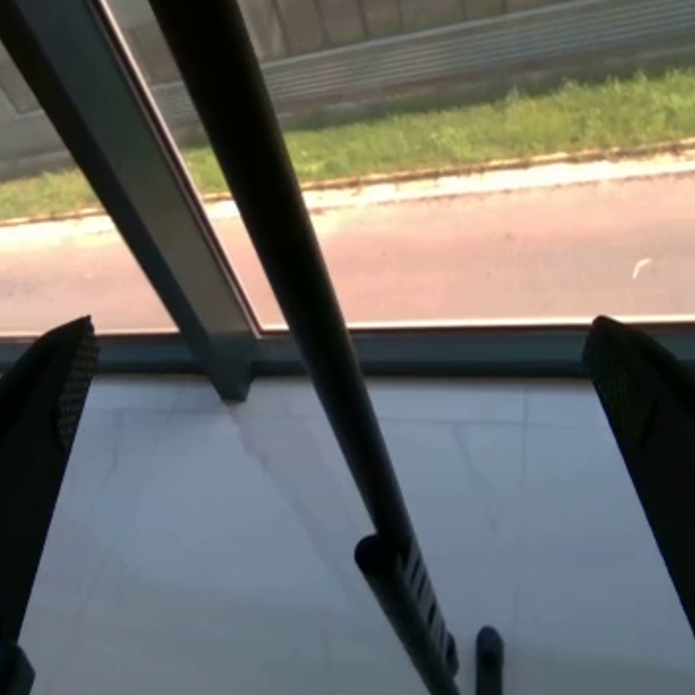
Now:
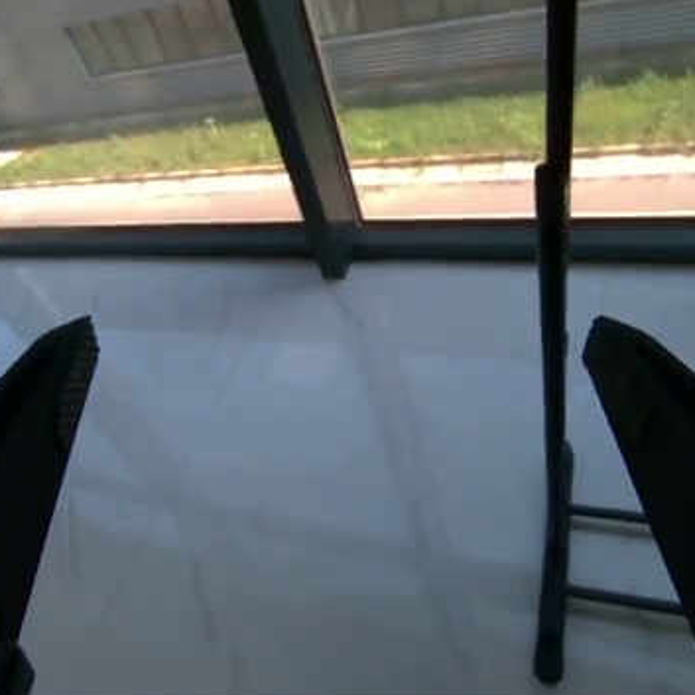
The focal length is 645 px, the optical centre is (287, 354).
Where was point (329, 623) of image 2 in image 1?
out of view
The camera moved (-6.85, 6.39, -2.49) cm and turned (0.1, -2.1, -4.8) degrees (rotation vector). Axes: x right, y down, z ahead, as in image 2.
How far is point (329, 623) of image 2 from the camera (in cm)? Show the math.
Same point in image 1: out of view, so can't triangulate
Depth by eye: about 89.1 cm
